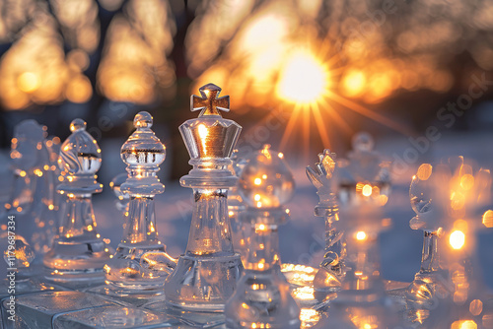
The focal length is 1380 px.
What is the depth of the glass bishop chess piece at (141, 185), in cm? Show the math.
Endpoints: (149, 113), (124, 295)
Physical size ≈ 8.3 cm
Size in pixels = √((149 − 124)² + (295 − 113)²) = 184 px
Distance = focal length × physical size / size in pixels = 1380 × 8.3 / 184 = 62.3 cm
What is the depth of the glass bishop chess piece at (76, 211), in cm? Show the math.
Endpoints: (84, 121), (60, 282)
Physical size ≈ 7.9 cm
Size in pixels = √((84 − 60)² + (282 − 121)²) = 163 px
Distance = focal length × physical size / size in pixels = 1380 × 7.9 / 163 = 66.9 cm
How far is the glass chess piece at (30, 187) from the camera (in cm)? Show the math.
Endpoints: (35, 120), (32, 246)
Physical size ≈ 6.8 cm
Size in pixels = √((35 − 32)² + (246 − 120)²) = 126 px
Distance = focal length × physical size / size in pixels = 1380 × 6.8 / 126 = 74.5 cm
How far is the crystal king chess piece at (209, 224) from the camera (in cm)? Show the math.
Endpoints: (218, 86), (196, 311)
Physical size ≈ 9.6 cm
Size in pixels = √((218 − 196)² + (311 − 86)²) = 226 px
Distance = focal length × physical size / size in pixels = 1380 × 9.6 / 226 = 58.6 cm
